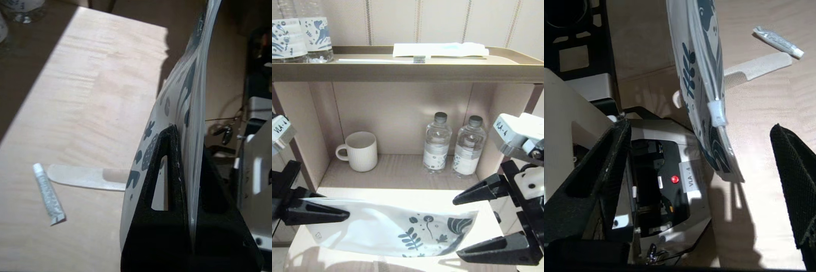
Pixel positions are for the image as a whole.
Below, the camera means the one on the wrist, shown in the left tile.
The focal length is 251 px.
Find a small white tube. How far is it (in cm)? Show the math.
Location: (48, 194)
Endpoints: (39, 163), (59, 223)
Span in pixels = √((59 − 39)² + (223 − 163)²) = 63 px
True span ≈ 7.2 cm
Depth = focal length × true span ÷ span in pixels = 251 × 7.2 ÷ 63 = 28.7 cm
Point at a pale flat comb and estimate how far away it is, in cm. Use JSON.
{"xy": [82, 177], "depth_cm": 29.2}
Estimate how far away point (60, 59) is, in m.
0.367
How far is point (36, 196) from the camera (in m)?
0.279
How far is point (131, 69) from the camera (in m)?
0.375
